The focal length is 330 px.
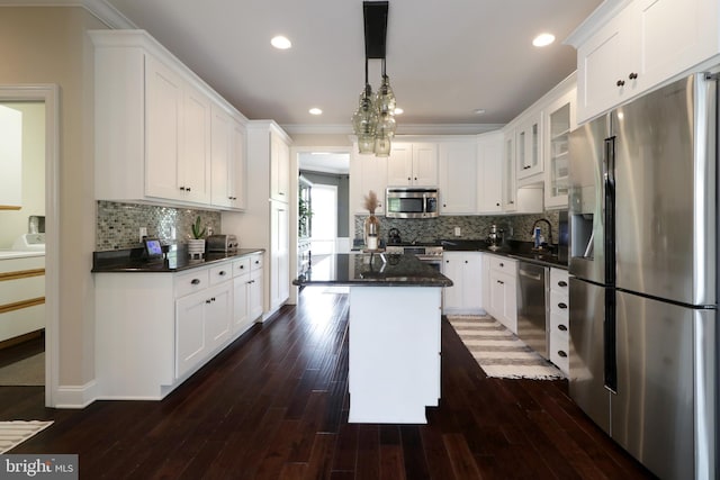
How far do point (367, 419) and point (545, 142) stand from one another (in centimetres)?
313

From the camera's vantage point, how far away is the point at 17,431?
1951 millimetres

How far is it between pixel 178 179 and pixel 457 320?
349 cm

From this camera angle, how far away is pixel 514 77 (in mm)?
3461

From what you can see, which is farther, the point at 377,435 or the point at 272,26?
the point at 272,26

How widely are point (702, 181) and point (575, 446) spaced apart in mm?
1472

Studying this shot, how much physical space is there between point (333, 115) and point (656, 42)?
3.54 metres

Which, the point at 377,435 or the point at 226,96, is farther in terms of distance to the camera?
the point at 226,96

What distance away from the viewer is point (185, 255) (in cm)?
338

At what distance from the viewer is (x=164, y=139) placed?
257cm

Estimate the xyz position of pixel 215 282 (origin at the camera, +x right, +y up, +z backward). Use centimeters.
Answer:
(-128, -38, -295)

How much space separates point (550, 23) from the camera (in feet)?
8.38

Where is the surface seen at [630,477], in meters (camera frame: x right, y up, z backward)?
(1.31, -1.15, -1.61)

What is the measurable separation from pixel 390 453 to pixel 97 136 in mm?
2764

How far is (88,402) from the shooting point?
7.38 feet

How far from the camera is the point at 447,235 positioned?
513 cm

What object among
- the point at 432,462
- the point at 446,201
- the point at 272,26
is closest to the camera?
the point at 432,462

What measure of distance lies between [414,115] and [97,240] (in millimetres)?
3831

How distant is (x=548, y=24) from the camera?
257 centimetres

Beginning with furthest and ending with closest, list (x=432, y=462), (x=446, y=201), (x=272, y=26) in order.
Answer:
(x=446, y=201)
(x=272, y=26)
(x=432, y=462)

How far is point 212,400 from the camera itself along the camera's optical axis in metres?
2.32

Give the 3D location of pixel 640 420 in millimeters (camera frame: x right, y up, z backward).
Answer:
(1392, -898, -1654)
